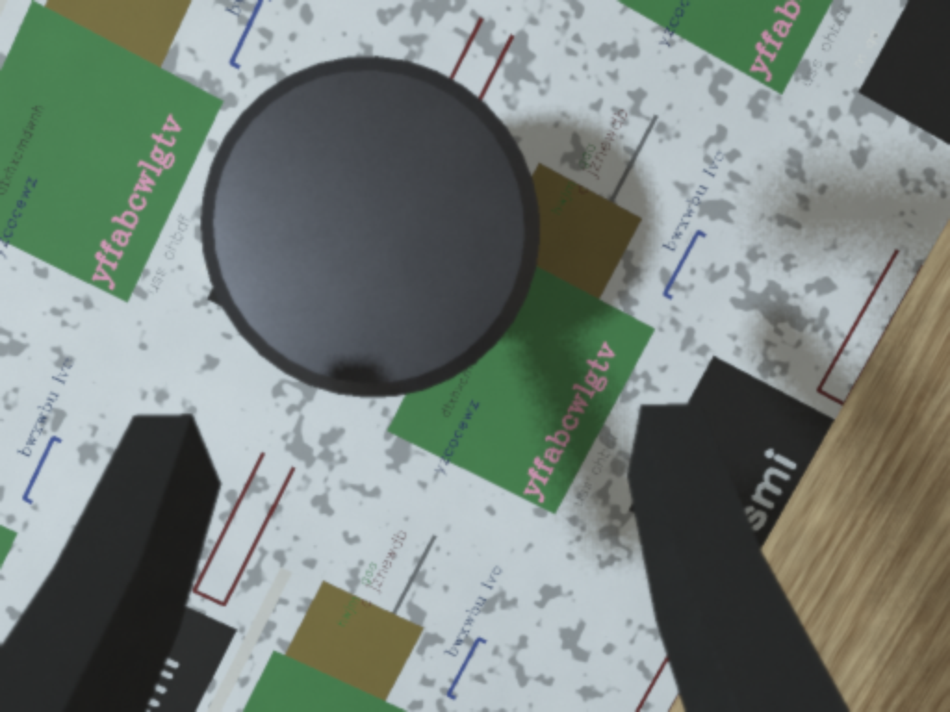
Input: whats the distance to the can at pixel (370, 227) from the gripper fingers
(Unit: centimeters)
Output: 5.9 centimeters
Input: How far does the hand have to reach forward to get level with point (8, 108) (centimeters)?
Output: 16.9 centimeters
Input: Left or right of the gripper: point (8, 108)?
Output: left
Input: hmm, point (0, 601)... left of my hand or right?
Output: left
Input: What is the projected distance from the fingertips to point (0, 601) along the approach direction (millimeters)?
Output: 62 millimeters
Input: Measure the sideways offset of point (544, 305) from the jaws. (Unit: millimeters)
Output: right: 36 millimeters
